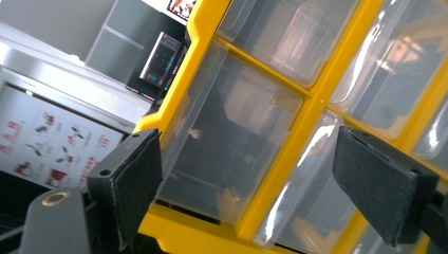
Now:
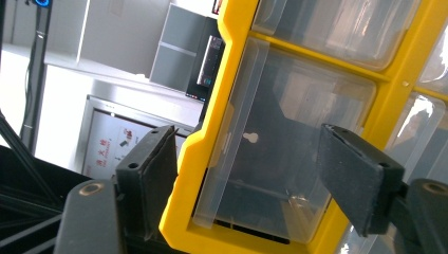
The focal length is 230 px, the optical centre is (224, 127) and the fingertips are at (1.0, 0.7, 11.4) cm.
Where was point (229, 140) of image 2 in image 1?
[182, 126]
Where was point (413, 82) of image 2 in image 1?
[327, 100]
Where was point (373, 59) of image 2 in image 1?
[303, 79]
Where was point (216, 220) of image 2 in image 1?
[158, 200]
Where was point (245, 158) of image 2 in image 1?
[188, 151]
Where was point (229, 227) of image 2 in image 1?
[168, 206]
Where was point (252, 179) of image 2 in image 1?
[192, 171]
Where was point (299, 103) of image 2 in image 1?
[241, 107]
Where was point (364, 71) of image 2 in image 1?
[296, 86]
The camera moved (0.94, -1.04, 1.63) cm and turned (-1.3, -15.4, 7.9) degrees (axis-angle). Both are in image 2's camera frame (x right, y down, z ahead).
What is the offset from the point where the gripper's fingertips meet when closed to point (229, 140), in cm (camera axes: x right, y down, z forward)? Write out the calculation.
In image 1: (182, 126)
Lens distortion: small
Corrected for the turn = (182, 126) rotated by (1.3, 15.4, -7.9) degrees = (244, 122)
Shift in y = 122 - 140 = -18 px
Pixels from centre = 122 - 127 = -5 px
Depth = (focal length × move down - pixels from centre × move ahead) / shift = (230 × (-1.04) - (-5) × 1.63) / (-18) = (-239.2 - (-8.15)) / (-18) = -231.05 / (-18) = 12.8 cm
Right of the camera = (x - centre x) × depth / focal length = (229 - 224) × 12.8 / 230 = 0.3 cm
Down from the camera = (y - centre y) × depth / focal length = (140 - 127) × 12.8 / 230 = 0.7 cm
Offset = (right, down, depth) - fingertips = (0.3, 0.7, 12.8) - (1.0, 0.7, 11.4) = (-0.7, 0.0, 1.4) cm
Would the fingertips close on that exact spot? maybe
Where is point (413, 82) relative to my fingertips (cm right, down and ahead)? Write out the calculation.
In image 1: (327, 100)
Lens distortion: small, but the point shifts too little to triangulate reliably
Estimated depth ≈ 12.4 cm
Right of the camera = (x - centre x) × depth / focal length = (413 - 224) × 12.4 / 230 = 10.2 cm
Down from the camera = (y - centre y) × depth / focal length = (82 - 127) × 12.4 / 230 = -2.4 cm
Offset = (right, down, depth) - fingertips = (10.2, -2.4, 12.4) - (1.0, 0.7, 11.4) = (9.2, -3.1, 1.0) cm
Would the fingertips close on that exact spot? no
